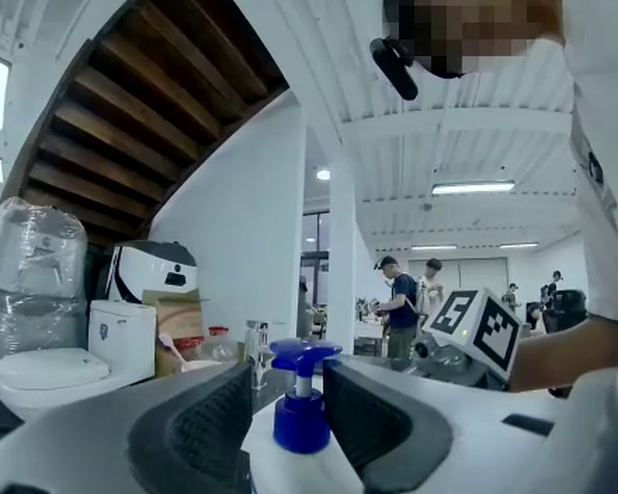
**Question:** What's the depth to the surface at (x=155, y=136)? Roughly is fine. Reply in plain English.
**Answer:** The depth is 1.4 m.

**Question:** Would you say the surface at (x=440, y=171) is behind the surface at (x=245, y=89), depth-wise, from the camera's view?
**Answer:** Yes

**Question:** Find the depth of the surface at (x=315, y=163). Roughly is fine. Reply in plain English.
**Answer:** I'd estimate 3.2 m.

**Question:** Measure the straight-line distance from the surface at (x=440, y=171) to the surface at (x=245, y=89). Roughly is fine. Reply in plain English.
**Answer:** Approximately 2.7 m.

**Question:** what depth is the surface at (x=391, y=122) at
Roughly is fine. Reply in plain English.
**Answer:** I'd estimate 1.9 m.

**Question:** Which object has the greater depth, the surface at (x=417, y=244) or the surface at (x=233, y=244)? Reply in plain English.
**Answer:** The surface at (x=417, y=244) is more distant.

